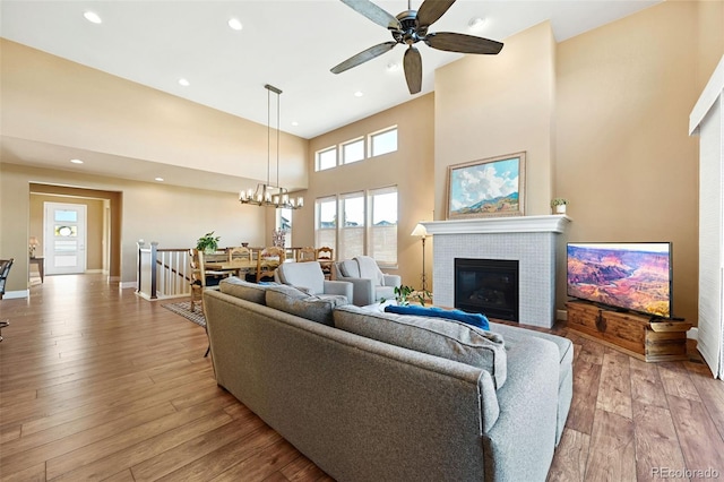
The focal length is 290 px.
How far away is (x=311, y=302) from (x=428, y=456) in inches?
33.8

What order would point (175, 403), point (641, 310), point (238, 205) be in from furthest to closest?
point (238, 205)
point (641, 310)
point (175, 403)

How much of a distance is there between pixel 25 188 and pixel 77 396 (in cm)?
653

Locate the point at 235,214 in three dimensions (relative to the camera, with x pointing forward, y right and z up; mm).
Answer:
(9273, -4018, 847)

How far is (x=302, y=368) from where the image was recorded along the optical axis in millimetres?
1425

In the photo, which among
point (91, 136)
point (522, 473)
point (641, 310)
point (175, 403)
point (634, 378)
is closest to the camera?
point (522, 473)

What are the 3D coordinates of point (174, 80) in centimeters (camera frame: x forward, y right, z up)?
(510, -328, 280)

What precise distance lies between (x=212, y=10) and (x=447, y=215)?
13.8 feet

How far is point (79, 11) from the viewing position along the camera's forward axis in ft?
11.9

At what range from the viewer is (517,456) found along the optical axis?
0.91 m

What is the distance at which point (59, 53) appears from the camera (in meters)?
4.39

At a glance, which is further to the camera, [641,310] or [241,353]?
[641,310]

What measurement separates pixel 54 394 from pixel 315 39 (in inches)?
184

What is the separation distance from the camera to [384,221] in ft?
21.3

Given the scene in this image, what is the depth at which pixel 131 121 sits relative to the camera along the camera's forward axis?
5.15 metres

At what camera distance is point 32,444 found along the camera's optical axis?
1613 millimetres

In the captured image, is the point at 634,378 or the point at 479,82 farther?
the point at 479,82

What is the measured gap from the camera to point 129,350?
9.84 ft

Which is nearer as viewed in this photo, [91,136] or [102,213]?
[91,136]

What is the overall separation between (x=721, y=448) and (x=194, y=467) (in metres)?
2.83

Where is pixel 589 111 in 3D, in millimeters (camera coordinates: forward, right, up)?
(3957, 3098, 1761)

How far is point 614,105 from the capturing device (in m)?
3.78

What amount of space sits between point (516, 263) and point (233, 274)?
188 inches
